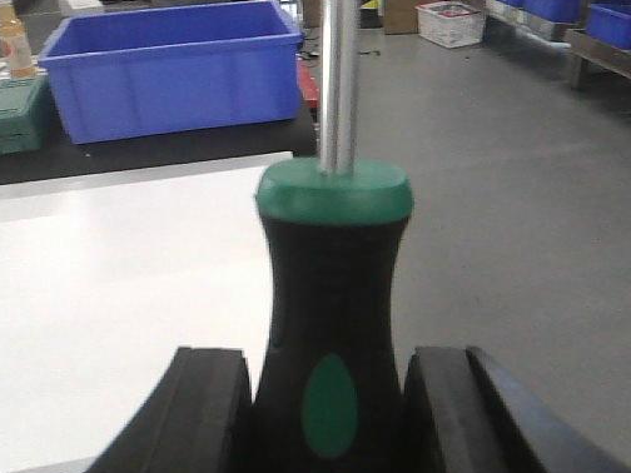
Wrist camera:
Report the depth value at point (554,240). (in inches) 89.9 in.
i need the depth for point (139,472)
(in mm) 79 mm.
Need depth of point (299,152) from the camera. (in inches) 48.6 in.
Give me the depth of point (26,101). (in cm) 122.4 cm.
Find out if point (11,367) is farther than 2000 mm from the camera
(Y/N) N.
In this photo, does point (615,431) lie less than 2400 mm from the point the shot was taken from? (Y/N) Y.
